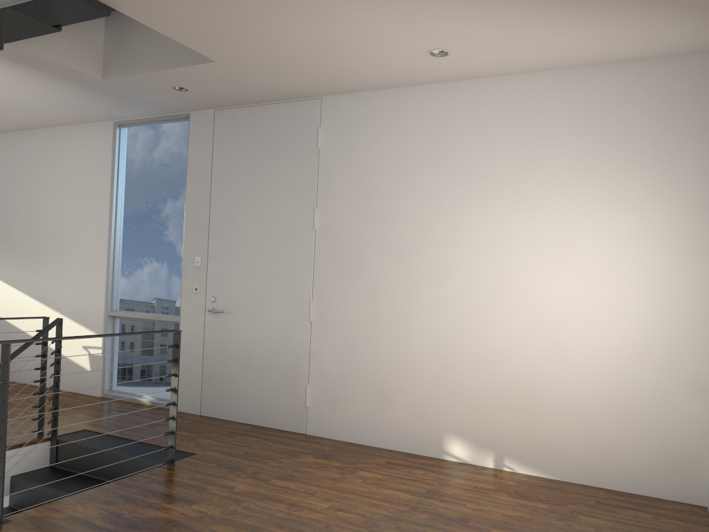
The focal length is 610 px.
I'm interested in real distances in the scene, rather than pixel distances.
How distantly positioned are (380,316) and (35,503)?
2175mm

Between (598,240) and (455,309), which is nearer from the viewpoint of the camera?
(598,240)

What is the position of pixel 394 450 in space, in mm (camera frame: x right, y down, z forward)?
(240, 1014, 3696)

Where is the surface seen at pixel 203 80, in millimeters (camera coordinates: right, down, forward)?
(-925, -1240, 3769)

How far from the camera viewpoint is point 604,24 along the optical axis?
8.98 feet

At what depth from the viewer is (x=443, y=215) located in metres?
3.59

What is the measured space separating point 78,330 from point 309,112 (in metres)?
2.65

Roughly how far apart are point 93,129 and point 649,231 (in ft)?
13.7

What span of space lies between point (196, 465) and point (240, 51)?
220cm

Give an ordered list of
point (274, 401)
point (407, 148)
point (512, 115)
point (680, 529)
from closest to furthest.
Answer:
1. point (680, 529)
2. point (512, 115)
3. point (407, 148)
4. point (274, 401)

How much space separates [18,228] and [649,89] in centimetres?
501

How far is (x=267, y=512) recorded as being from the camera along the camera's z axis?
2.63 meters

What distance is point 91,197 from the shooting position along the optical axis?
497 cm

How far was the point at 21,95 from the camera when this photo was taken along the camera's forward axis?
430 cm

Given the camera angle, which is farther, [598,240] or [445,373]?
[445,373]

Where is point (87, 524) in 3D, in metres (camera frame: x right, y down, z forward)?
(-1.05, 0.95, 2.41)

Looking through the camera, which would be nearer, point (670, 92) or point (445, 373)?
point (670, 92)

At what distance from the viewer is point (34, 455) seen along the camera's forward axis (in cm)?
356

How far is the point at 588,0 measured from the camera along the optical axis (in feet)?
8.26

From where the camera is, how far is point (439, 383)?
11.8ft

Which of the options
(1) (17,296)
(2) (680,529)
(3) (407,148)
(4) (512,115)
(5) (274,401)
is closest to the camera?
(2) (680,529)

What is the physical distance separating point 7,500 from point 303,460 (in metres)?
2.40

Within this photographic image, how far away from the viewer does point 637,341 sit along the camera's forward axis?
3.11 m
